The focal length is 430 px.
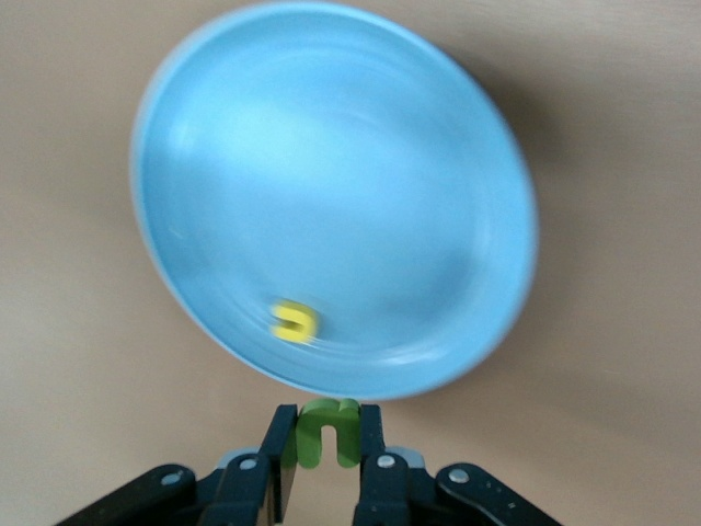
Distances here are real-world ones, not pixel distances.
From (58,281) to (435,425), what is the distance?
28.8 cm

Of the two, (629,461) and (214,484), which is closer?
(214,484)

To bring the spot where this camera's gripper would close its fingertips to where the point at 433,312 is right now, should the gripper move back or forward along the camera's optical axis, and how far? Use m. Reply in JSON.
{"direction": "forward", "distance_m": 0.058}

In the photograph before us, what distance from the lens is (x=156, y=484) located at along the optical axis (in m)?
0.105

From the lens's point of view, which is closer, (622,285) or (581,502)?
(622,285)

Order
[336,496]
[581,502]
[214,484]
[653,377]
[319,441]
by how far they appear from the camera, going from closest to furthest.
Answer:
1. [214,484]
2. [319,441]
3. [653,377]
4. [581,502]
5. [336,496]

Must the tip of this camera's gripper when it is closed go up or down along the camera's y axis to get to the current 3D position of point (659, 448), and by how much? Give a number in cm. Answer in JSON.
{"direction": "down", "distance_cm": 3.7}

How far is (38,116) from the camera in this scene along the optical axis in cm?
24.4

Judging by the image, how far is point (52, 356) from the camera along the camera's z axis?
1.186 ft

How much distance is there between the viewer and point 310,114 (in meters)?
0.194

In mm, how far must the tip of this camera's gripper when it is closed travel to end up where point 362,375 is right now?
81

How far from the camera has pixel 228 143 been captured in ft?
0.688

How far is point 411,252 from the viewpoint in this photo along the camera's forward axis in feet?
0.698

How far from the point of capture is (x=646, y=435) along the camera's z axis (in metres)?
0.230

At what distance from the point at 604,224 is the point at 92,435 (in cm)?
46.4

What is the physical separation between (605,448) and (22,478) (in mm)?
623

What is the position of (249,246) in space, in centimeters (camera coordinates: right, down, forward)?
(-5.9, -1.2, 23.8)

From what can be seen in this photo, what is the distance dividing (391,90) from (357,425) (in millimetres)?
133

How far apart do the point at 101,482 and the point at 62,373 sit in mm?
163

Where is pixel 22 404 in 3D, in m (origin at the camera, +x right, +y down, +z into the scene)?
(-0.329, 0.136, 0.418)

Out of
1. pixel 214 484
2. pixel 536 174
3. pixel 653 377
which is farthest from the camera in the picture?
pixel 653 377

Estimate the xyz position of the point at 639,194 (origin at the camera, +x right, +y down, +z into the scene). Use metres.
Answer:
(0.119, -0.030, 0.175)

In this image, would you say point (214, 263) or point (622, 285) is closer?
point (622, 285)

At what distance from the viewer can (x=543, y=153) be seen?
17.9 cm

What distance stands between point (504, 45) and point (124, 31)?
17.7 centimetres

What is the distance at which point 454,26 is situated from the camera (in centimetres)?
16.5

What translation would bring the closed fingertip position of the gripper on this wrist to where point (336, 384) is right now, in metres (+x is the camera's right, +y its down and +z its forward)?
(0.000, 0.006, 0.084)
